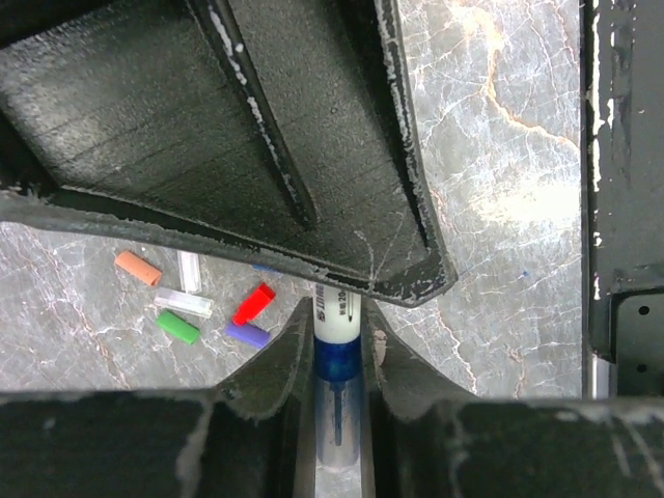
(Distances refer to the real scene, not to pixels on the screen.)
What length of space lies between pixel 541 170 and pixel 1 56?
0.858 feet

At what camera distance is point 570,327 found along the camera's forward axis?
0.933 feet

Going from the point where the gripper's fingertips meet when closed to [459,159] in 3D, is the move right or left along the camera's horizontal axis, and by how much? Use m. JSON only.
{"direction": "right", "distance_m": 0.074}

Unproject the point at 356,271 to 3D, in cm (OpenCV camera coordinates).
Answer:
(0.5, 0.5, 9.6)

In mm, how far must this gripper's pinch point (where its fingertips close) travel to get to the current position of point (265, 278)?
169

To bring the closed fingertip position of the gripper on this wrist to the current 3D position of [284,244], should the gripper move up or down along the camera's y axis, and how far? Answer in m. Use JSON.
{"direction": "up", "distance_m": 0.020}

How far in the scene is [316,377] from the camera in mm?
113

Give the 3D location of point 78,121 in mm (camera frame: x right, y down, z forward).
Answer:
(-39, -19, 69)

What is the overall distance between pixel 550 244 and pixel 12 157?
0.902ft

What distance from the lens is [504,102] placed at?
0.26m

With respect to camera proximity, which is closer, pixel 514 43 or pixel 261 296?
pixel 514 43

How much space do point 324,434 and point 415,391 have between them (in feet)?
0.16

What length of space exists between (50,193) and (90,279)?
0.993 feet

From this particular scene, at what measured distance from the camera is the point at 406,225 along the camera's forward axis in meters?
0.10

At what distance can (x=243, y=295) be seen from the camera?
31.8cm

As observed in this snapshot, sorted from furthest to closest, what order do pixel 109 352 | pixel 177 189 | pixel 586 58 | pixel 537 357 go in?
pixel 109 352
pixel 537 357
pixel 586 58
pixel 177 189

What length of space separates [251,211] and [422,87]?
0.21 meters

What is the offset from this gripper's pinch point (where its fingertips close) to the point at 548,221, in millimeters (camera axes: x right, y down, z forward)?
(129, -36, 119)

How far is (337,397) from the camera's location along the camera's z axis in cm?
11.1

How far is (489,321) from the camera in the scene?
0.959ft

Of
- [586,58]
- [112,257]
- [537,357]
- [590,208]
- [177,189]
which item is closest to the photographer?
[177,189]

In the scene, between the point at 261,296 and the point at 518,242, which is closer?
the point at 518,242

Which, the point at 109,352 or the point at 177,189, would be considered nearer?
the point at 177,189

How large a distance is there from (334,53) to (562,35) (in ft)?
0.73

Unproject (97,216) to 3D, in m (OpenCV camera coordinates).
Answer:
(-0.036, -0.005, 0.070)

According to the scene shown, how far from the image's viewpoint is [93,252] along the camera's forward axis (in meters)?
0.33

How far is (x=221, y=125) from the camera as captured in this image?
0.08m
